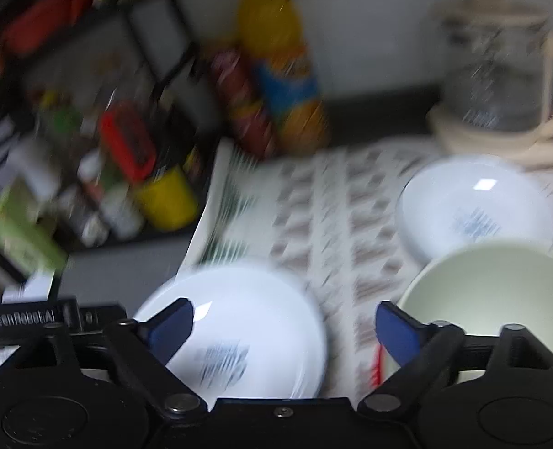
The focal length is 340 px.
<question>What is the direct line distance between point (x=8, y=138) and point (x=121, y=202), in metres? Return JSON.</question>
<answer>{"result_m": 0.482}</answer>
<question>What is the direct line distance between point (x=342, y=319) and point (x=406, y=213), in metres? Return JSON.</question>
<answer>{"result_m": 0.133}</answer>
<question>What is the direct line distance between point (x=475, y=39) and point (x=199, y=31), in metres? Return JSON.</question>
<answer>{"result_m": 0.385}</answer>
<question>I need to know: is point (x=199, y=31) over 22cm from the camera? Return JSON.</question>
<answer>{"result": true}</answer>
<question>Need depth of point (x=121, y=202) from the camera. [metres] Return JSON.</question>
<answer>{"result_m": 0.465}</answer>
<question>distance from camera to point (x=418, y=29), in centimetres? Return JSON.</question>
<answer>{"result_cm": 43.1}</answer>
